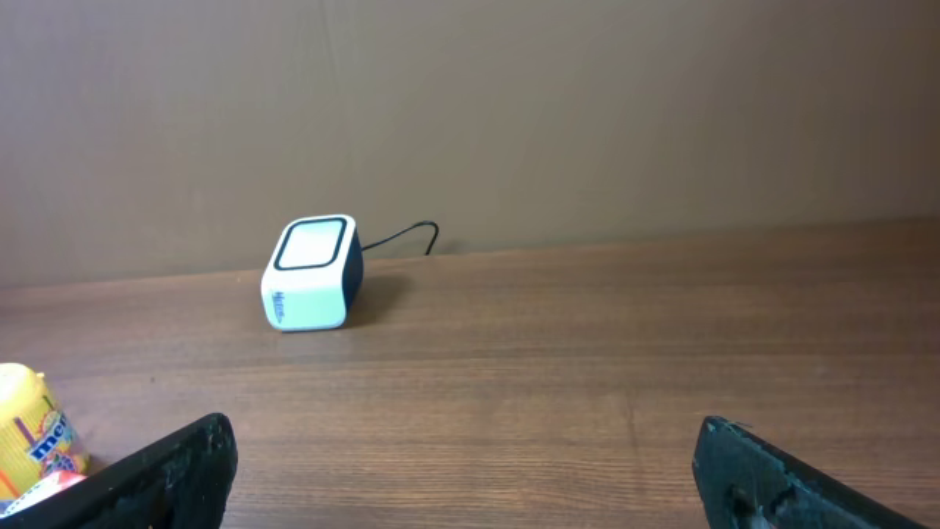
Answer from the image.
**Question:** How far do I shift left or right to line up with the white box-shaped scanner? Use a full sentence.
**Answer:** In the left-right direction, the white box-shaped scanner is displaced from the claw by 0.160 metres to the left.

**Question:** Is the gripper going to be short of the white box-shaped scanner even after moving 0.2 metres in the direction it points?
**Answer:** yes

